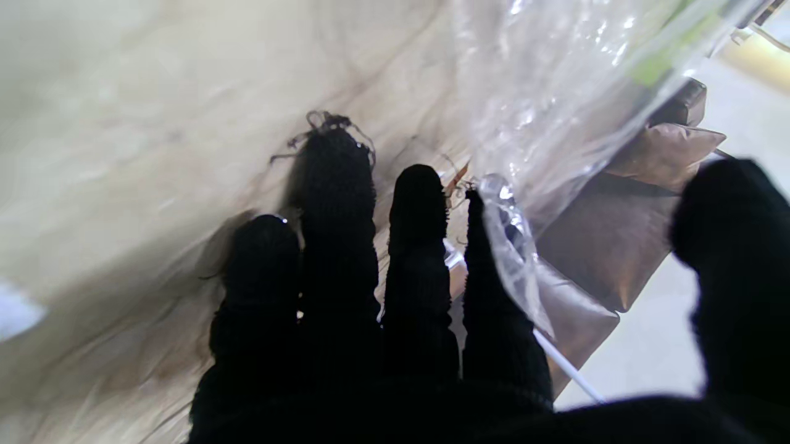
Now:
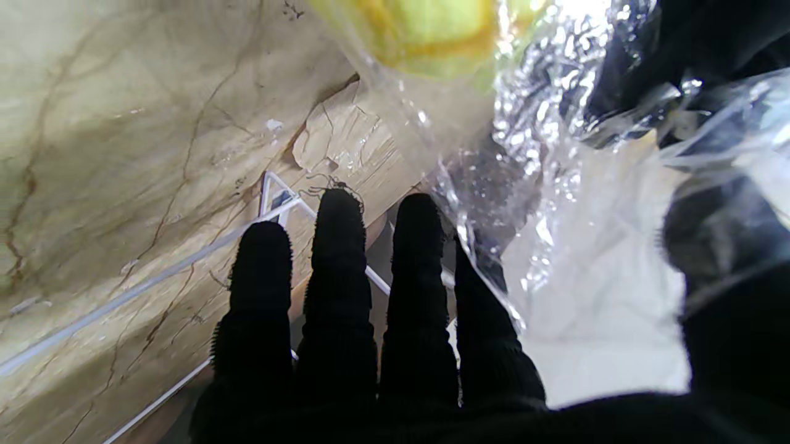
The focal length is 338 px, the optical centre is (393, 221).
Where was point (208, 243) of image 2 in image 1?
hidden
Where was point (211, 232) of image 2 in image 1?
hidden
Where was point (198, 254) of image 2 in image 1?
hidden
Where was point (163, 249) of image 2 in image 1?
hidden
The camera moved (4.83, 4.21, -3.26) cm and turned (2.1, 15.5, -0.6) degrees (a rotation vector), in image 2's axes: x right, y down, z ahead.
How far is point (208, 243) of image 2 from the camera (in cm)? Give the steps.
Match in image 1: hidden, so can't triangulate
Estimated depth ≈ 24.1 cm
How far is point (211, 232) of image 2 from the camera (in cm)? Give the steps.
Match in image 1: hidden, so can't triangulate
Estimated depth ≈ 23.3 cm
